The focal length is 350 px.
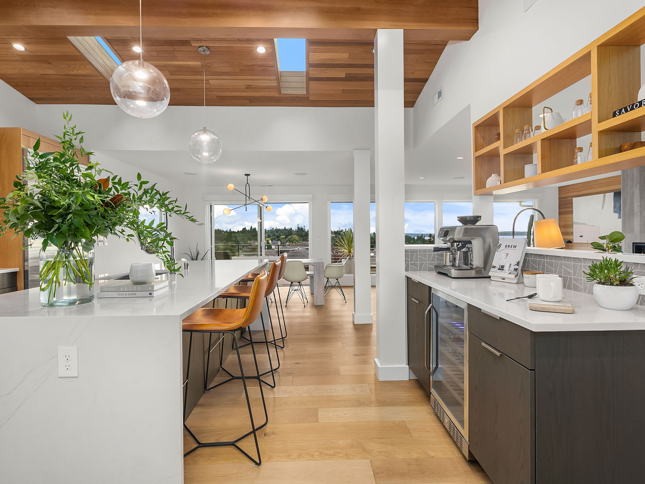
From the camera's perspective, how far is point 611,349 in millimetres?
1166

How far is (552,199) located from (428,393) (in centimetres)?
215

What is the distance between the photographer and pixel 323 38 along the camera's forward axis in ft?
9.89

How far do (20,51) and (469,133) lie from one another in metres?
4.78

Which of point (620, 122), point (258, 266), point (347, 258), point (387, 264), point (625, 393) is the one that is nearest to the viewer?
point (625, 393)

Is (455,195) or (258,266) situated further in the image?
(455,195)

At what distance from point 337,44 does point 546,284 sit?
9.88 ft

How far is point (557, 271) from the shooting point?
76.9 inches

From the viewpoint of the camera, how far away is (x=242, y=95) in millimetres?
4467

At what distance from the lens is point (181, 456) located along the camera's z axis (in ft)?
4.30

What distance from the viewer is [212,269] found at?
3008mm

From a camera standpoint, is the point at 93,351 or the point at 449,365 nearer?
the point at 93,351

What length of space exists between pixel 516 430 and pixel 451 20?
3.08 meters

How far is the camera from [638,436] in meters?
1.16

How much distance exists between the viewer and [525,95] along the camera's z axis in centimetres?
214

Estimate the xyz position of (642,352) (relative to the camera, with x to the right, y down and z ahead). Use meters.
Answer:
(1.06, 0.37, 1.17)

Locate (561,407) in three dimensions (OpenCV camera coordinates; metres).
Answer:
(0.79, 0.55, 1.16)

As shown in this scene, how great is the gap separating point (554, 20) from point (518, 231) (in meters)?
6.05

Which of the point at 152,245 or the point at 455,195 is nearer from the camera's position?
the point at 152,245

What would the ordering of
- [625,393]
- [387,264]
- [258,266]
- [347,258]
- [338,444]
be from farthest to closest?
[347,258] > [258,266] > [387,264] > [338,444] > [625,393]

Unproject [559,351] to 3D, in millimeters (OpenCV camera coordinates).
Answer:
(790, 366, 1167)

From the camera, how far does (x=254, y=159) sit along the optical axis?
5.37 meters

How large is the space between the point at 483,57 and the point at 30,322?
3.40m
